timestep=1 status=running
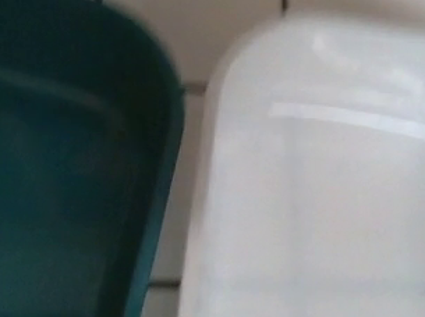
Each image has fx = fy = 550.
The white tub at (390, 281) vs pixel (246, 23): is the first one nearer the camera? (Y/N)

Y.

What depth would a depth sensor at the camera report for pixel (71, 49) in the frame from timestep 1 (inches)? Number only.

9.8

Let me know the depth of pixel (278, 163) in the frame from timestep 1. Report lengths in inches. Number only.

10.7

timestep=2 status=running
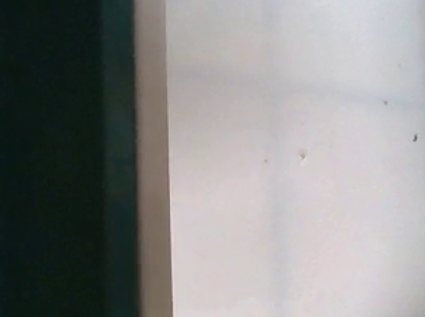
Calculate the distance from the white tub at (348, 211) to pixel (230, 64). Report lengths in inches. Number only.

2.6

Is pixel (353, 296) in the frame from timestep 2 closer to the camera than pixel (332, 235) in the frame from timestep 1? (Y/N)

Y.

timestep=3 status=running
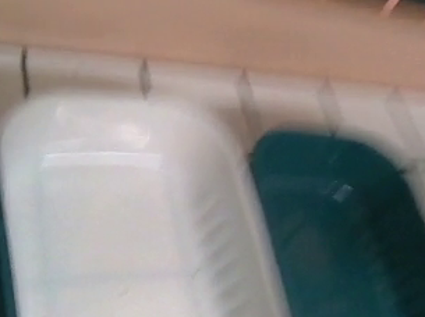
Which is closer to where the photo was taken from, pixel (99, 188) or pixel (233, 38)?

pixel (99, 188)

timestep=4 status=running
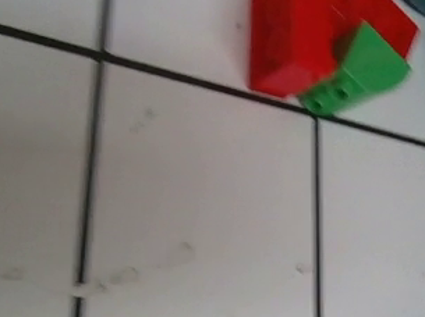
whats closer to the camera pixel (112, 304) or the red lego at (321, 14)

pixel (112, 304)

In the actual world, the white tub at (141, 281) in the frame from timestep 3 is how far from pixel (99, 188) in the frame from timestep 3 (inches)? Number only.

3.0

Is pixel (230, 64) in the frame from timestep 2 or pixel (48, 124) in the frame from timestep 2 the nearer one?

pixel (48, 124) in the frame from timestep 2

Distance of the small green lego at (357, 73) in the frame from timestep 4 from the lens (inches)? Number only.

8.8

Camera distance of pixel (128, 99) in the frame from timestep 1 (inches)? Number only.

10.4

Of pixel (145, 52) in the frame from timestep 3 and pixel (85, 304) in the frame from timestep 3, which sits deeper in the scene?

pixel (145, 52) in the frame from timestep 3

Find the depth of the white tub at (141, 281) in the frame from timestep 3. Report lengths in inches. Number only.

14.9

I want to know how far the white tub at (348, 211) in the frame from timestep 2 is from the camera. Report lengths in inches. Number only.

7.6

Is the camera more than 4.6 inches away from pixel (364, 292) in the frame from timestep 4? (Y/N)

Y.

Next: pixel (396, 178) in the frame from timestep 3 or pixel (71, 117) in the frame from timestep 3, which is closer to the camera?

pixel (71, 117) in the frame from timestep 3

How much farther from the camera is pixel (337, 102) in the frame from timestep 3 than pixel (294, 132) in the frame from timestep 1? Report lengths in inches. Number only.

11.8

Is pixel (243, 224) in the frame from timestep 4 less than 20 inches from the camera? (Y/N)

Y.

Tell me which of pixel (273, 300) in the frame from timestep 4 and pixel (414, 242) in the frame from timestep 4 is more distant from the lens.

pixel (414, 242) in the frame from timestep 4

